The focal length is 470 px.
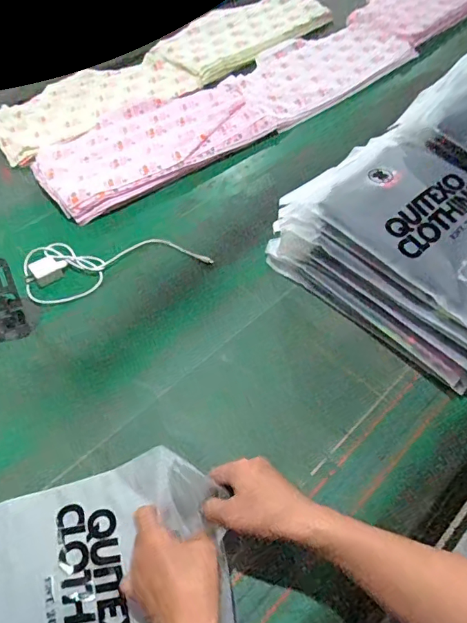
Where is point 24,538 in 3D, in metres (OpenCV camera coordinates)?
(-0.239, 0.260, 0.532)

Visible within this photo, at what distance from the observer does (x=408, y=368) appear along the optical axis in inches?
25.57

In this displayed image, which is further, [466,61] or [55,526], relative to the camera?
[466,61]

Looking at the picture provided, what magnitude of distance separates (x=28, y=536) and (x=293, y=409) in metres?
0.351

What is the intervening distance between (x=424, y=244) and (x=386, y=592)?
410 millimetres

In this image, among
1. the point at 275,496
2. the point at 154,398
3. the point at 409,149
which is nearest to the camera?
the point at 275,496

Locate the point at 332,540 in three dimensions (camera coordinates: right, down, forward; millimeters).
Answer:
(89, 206, 420)

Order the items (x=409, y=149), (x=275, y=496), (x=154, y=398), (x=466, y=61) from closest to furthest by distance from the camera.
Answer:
1. (x=275, y=496)
2. (x=154, y=398)
3. (x=409, y=149)
4. (x=466, y=61)

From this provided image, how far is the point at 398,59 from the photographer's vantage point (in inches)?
47.21

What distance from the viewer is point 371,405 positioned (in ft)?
2.037

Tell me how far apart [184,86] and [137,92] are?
0.116 meters

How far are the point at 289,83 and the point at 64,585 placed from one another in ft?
3.613

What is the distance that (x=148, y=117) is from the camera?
3.393 feet

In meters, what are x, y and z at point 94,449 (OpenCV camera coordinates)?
(-0.176, 0.175, 0.591)

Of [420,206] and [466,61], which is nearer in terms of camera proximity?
[420,206]

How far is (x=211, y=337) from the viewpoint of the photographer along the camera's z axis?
2.240ft

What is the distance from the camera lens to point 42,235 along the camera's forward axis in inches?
33.44

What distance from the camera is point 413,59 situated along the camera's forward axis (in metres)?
1.212

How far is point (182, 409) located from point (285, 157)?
0.631 metres

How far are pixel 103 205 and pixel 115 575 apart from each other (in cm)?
62.1

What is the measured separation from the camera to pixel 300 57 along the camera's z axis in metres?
1.235

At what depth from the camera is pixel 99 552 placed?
1.707ft

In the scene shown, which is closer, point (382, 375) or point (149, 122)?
point (382, 375)
